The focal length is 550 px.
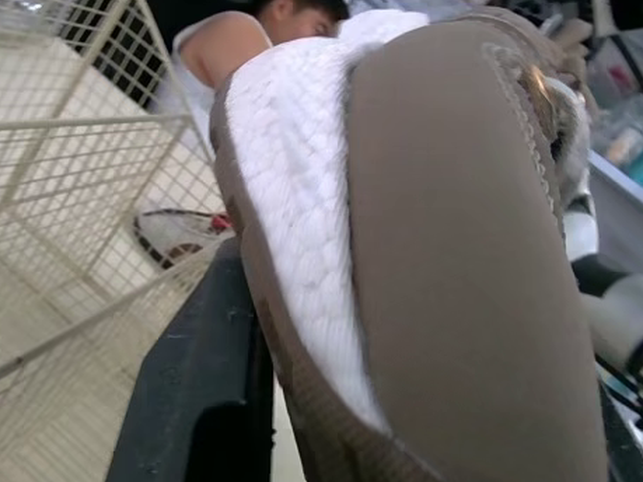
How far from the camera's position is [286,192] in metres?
0.064

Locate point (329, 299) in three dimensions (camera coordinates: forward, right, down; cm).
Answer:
(6.1, 0.1, 0.6)

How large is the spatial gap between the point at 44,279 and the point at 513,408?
15.96 inches

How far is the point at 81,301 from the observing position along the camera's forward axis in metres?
0.408

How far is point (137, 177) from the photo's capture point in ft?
1.265

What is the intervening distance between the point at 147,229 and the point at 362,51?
47.5cm

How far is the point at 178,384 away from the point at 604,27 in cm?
30.9

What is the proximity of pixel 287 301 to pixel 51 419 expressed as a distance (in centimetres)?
32.9

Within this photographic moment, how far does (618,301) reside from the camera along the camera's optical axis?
380 mm

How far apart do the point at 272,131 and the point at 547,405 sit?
0.045 metres

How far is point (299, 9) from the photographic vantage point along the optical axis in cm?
110.5

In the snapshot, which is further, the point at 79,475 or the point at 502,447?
the point at 79,475

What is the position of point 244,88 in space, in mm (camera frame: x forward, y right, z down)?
(73, -10, -21)

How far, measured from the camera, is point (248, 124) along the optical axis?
0.069 m

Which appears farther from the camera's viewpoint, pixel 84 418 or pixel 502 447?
pixel 84 418

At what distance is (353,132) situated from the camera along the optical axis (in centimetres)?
6.9

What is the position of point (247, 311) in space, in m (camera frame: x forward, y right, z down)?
(0.068, -0.009, 0.008)

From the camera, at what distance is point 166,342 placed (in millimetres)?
66

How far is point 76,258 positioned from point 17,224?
51mm

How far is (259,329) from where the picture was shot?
6.6cm
